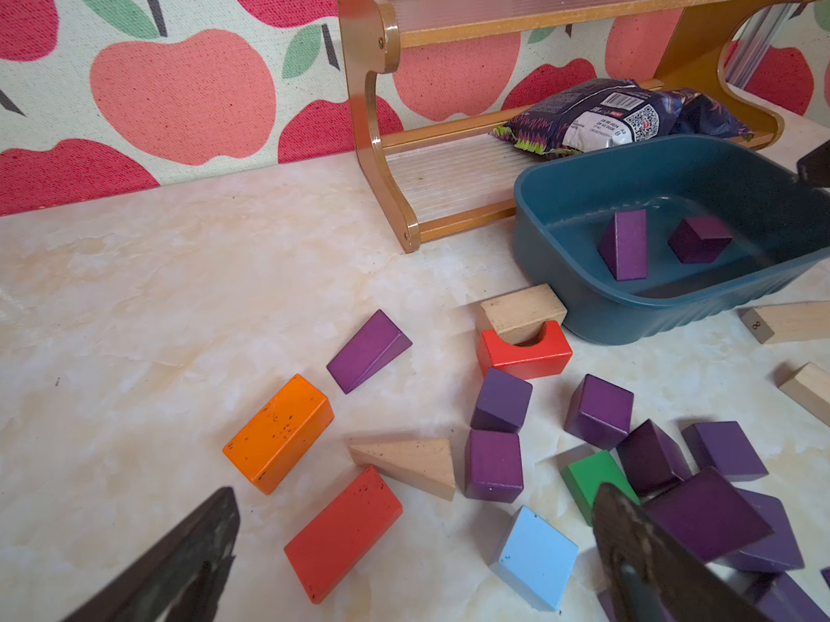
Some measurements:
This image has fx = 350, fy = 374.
What's the grasp width for the orange block at (278, 433)? In inches, please. Return JSON. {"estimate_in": 1.5}
Depth-wise, which is further back, the loose wedge or the orange block at (278, 433)? Return JSON. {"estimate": "loose wedge"}
which is deeper the red arch or the red block at (344, 532)
Return JSON. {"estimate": "red arch"}
Looking at this photo, is the light-blue block at (536, 556) or the counter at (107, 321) farther from where the picture was taken? Return JSON. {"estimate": "counter"}
Before I do anything, I need to know how wide the loose wedge is. In inches, please. Return JSON. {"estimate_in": 1.2}
